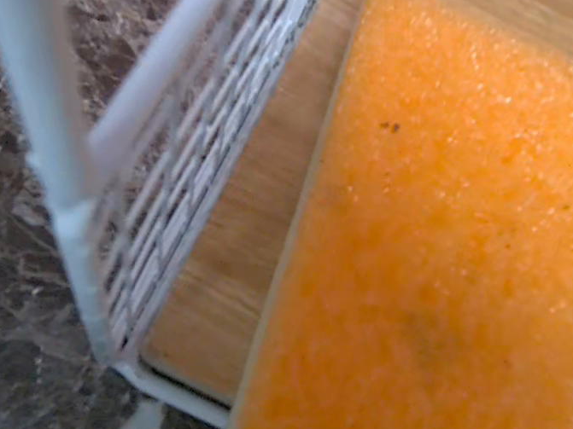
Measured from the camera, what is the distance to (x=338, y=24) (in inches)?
6.40

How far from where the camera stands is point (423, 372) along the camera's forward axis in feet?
0.36

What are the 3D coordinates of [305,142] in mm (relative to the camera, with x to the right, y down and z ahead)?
(5, -17, 146)

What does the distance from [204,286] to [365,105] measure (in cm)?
5.2

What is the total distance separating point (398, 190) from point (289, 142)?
3.4 centimetres

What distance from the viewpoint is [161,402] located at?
129 millimetres

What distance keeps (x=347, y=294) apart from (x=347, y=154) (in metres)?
0.03

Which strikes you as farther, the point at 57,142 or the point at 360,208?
the point at 360,208

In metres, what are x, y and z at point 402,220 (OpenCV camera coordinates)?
(0.025, 0.001, 0.121)

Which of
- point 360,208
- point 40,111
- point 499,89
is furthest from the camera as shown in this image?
point 499,89

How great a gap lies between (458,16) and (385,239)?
0.06 metres

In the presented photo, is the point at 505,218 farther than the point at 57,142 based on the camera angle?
Yes

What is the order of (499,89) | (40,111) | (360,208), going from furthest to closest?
(499,89), (360,208), (40,111)

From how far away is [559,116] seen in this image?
5.53 inches

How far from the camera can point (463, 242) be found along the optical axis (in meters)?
0.12

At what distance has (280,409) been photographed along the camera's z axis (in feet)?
0.33

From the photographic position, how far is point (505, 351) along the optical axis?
11.4 cm

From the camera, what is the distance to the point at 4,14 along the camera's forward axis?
42 mm

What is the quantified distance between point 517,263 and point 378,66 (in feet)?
0.17

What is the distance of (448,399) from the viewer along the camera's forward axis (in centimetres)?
10.8

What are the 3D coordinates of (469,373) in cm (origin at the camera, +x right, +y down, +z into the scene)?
(3.6, 2.9, 11.1)

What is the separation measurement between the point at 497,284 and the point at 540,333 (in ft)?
0.04
